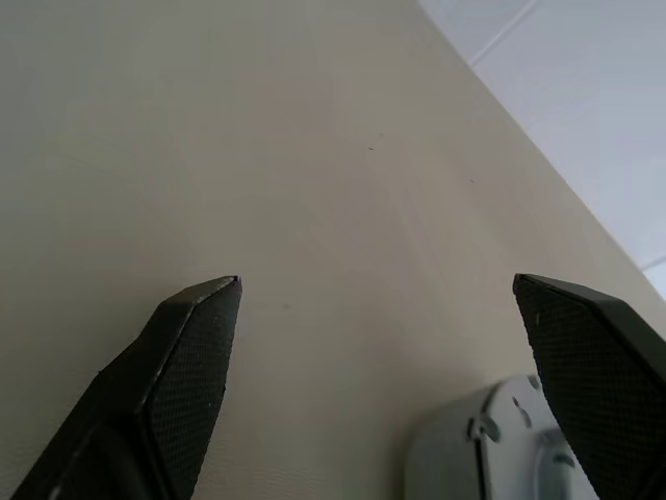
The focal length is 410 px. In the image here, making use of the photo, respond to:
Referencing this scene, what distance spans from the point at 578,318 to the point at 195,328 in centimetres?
7.0

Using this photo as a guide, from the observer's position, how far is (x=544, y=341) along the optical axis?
87mm

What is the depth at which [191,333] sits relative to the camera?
0.071 meters

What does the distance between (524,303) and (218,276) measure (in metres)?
0.075

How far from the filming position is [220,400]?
0.283 ft

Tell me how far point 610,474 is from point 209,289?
0.081 m

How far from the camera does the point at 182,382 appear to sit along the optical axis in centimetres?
6.6

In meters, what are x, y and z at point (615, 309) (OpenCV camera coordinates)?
(0.050, 0.010, 0.072)

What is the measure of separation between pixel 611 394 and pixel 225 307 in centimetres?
7.4

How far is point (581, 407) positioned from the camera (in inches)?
2.89

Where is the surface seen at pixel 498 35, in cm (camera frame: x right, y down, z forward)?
(22.7, -29.6, 55.3)

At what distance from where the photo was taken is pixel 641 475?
2.45 inches

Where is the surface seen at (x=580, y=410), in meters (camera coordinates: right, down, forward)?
(0.045, 0.029, 0.074)

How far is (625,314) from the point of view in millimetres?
72

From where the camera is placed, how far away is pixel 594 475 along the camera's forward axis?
0.235ft

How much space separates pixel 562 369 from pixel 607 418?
1.4 centimetres

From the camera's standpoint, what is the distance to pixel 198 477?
7.7 centimetres
